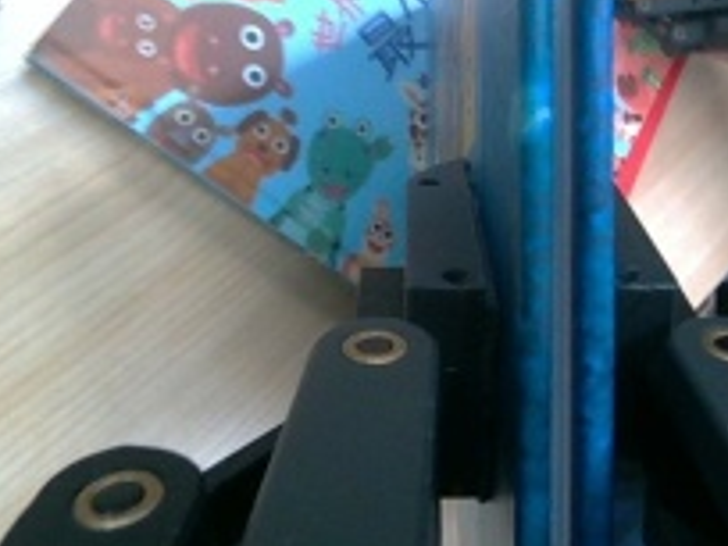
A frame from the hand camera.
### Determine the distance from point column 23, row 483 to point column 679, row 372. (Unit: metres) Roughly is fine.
Straight line: 0.29 m.

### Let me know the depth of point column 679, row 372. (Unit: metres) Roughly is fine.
About 0.07 m from the camera.

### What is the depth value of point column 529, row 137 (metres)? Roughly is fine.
I'd estimate 0.07 m.

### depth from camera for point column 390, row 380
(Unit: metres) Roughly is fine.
It's about 0.07 m away.

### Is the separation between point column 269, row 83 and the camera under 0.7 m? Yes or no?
Yes

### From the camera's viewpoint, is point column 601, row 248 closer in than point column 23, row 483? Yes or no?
Yes

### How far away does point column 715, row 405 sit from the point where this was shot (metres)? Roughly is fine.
Around 0.07 m.

